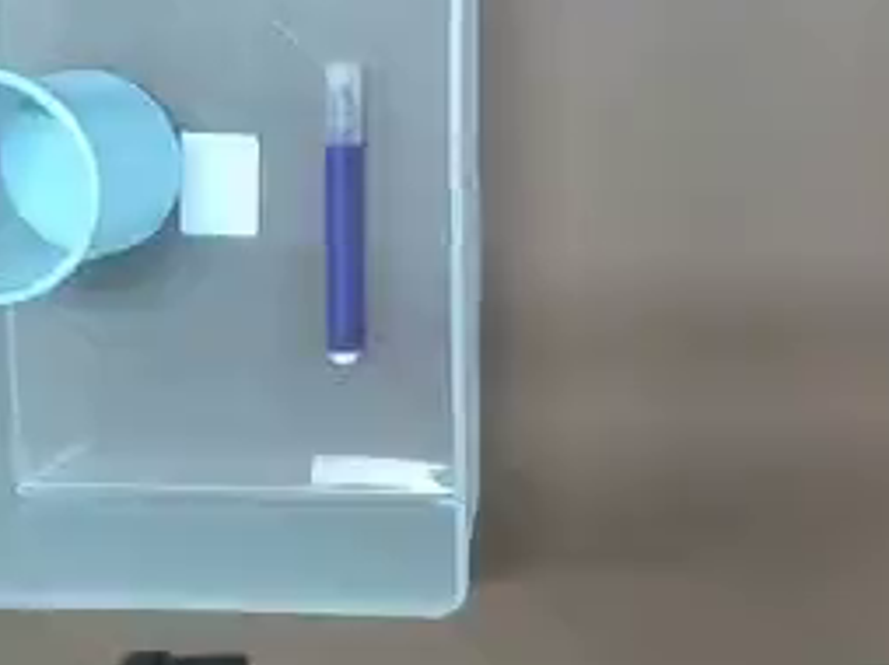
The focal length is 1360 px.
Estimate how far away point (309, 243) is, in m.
0.61
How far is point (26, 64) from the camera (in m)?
0.59
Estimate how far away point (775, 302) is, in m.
0.61
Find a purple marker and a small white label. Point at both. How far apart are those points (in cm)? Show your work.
Purple marker: at (341, 78), depth ≈ 59.4 cm
Small white label: at (218, 159), depth ≈ 60.0 cm
Offset in the image plane ≈ 6.6 cm
Depth offset = 60.0 - 59.4 = 0.6 cm
Straight-line distance = √(offset in the image plane² + depth offset²) = √(6.6² + 0.6²) = 6.6 cm
